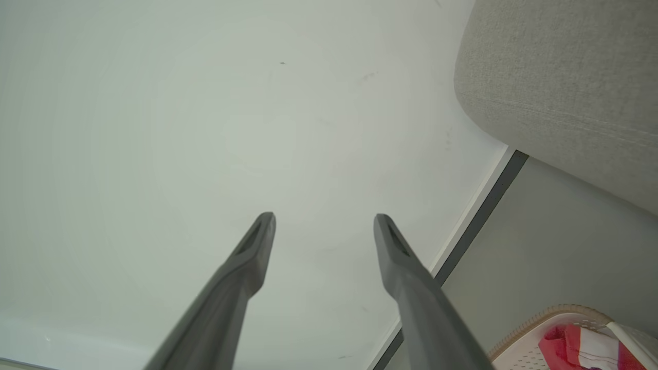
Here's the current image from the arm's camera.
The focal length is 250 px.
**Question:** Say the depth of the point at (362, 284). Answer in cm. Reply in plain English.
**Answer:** Around 77.4 centimetres.

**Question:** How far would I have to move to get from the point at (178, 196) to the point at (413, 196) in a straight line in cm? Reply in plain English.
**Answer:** roughly 58.4 centimetres

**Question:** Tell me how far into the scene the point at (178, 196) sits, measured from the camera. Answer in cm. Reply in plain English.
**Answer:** I'd say 61.9 centimetres.

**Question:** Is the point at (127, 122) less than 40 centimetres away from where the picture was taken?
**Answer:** No.

